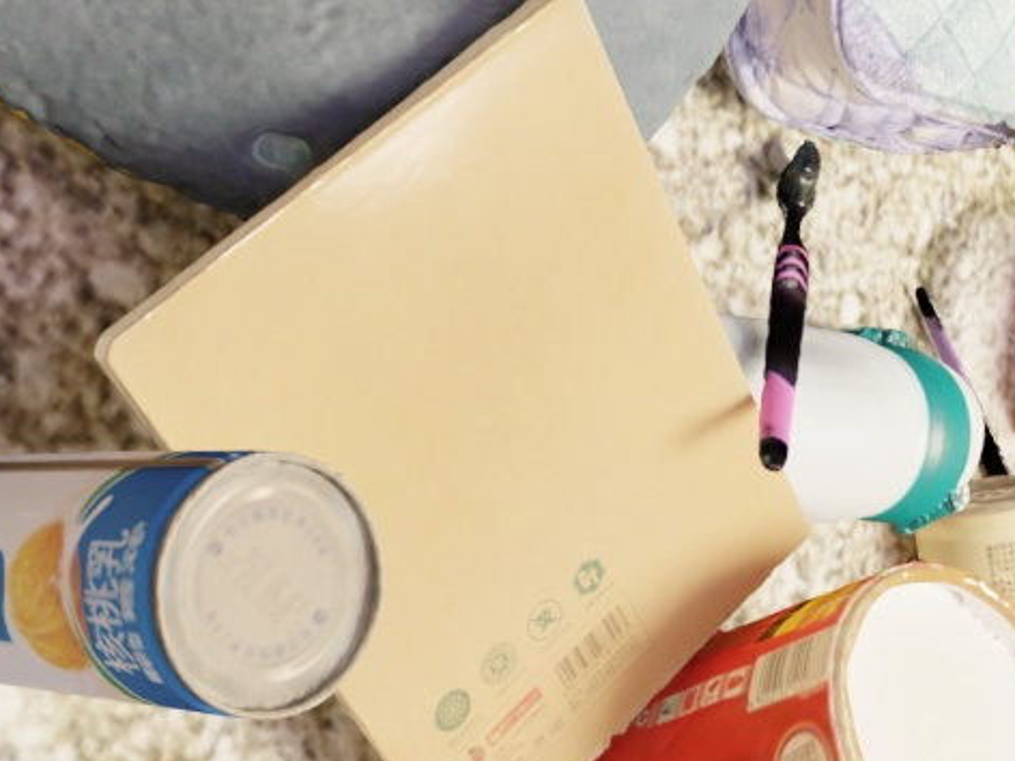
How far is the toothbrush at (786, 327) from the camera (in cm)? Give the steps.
Opposite edges: (801, 143), (772, 470)
Physical span across the line of sight ≈ 10.4 cm
Span in pixels = sqrt((801 - 772)^2 + (470 - 143)^2) = 328 px
Focal length ≈ 1970 px
Distance from the camera = focal length * physical span / span in pixels = 1970 * 10.4 / 328 = 62.5 cm
